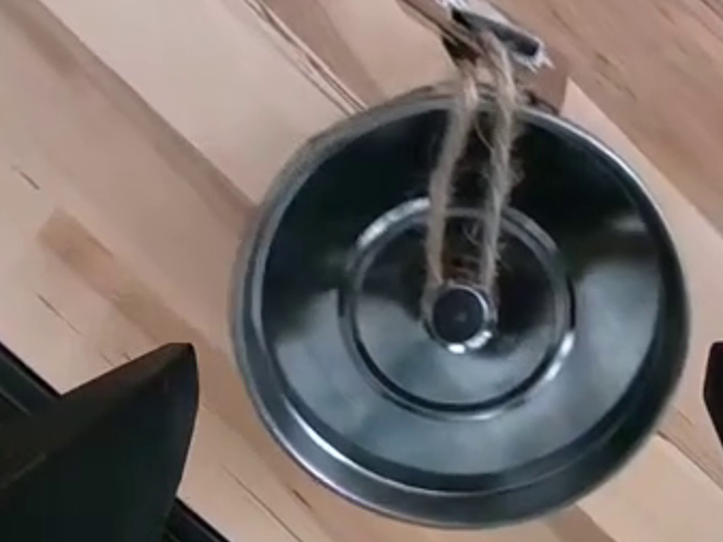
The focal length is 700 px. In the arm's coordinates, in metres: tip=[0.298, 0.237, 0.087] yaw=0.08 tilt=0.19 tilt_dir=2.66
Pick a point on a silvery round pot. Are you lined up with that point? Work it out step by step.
Silvery round pot: at (463, 311)
Spot straight below the gripper: (473, 346)
Error right in the image ~ -0.002 m
Error up in the image ~ 0.006 m
Image right, in the arm's axes = (cos(yaw), sin(yaw)) = (cos(0.08), sin(0.08)) = (0.997, 0.080)
Image up, in the arm's axes = (-sin(yaw), cos(yaw)) = (-0.080, 0.997)
Move = error right * image right + error up * image up = -0.002 * (0.997, 0.080) + 0.006 * (-0.080, 0.997) = (-0.002, 0.006) m
New position = tip + move = (0.298, 0.237) + (-0.002, 0.006) = (0.296, 0.243) m
Distance to move = sqrt((-0.002)**2 + 0.006**2) = 0.006 m
Lined up (within 0.02 m)? 0.006 < 0.02, so yes
